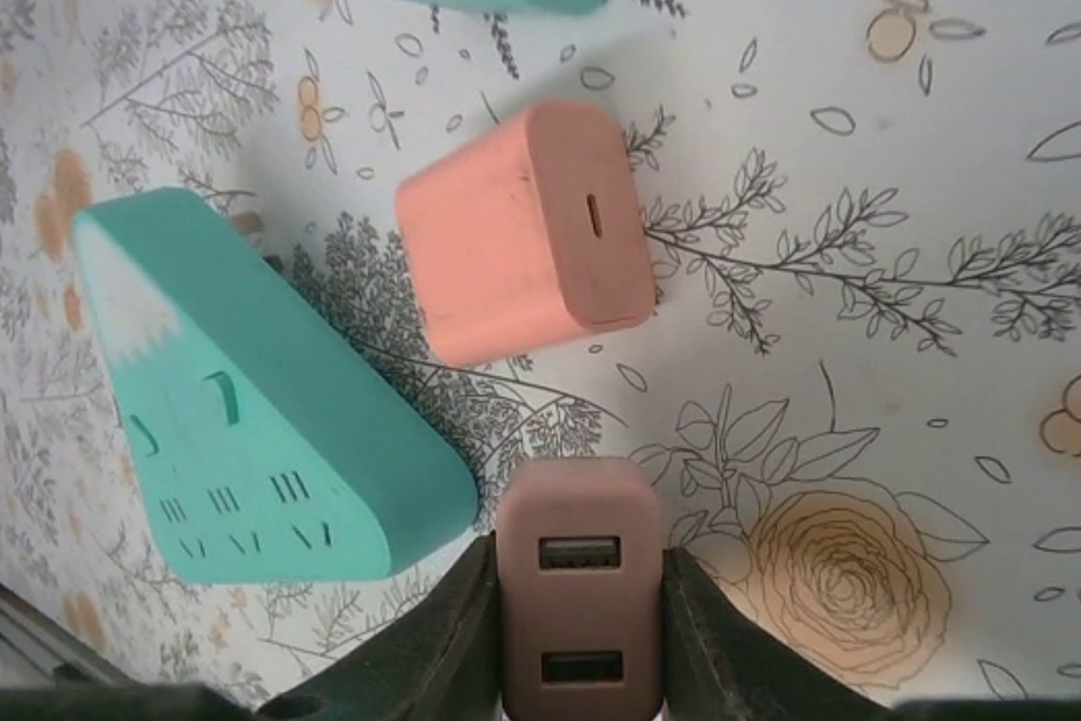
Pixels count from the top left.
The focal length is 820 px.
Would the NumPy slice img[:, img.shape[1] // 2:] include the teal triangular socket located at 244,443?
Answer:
No
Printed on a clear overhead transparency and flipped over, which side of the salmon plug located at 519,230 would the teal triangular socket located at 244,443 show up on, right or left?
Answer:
Right
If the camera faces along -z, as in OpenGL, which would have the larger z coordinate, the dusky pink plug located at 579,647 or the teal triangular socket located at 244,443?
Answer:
The dusky pink plug
